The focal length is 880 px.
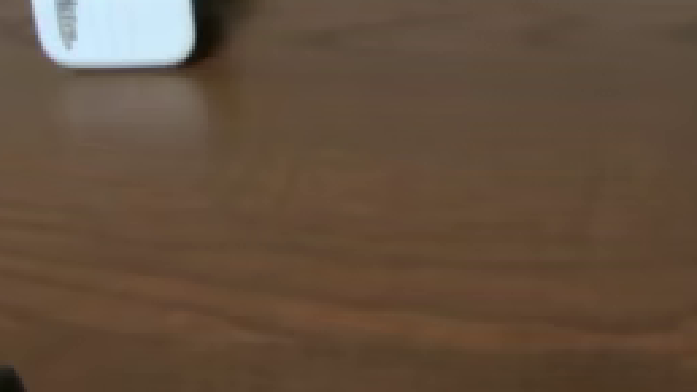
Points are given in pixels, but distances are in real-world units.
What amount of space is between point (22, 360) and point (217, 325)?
0.069 meters

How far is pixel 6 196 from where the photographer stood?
1.393 ft

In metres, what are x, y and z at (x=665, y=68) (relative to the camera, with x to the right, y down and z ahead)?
(0.181, -0.072, 0.477)

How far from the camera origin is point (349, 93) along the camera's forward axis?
478 millimetres

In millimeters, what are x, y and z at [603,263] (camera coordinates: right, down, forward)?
(106, 28, 357)

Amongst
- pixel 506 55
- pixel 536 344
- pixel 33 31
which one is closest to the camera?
pixel 536 344

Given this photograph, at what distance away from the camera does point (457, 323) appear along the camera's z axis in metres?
0.338

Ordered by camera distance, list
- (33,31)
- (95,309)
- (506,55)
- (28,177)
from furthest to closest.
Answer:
(33,31) → (506,55) → (28,177) → (95,309)

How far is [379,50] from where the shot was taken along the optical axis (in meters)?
0.516

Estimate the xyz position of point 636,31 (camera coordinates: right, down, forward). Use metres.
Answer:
(0.177, -0.101, 0.516)

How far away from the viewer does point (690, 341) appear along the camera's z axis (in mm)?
320

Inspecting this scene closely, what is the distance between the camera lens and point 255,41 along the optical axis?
0.531m

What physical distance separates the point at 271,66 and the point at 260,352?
0.715 feet

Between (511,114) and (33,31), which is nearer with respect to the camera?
(511,114)

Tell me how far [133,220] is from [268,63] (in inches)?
5.70

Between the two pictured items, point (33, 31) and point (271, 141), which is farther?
point (33, 31)

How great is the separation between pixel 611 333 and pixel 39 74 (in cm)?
35.3

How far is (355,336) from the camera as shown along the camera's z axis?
33.8 centimetres

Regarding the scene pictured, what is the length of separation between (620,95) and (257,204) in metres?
0.201

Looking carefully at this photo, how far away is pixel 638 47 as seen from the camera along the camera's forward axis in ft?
1.640

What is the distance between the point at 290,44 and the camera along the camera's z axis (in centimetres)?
52.5

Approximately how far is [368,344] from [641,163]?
0.167 meters
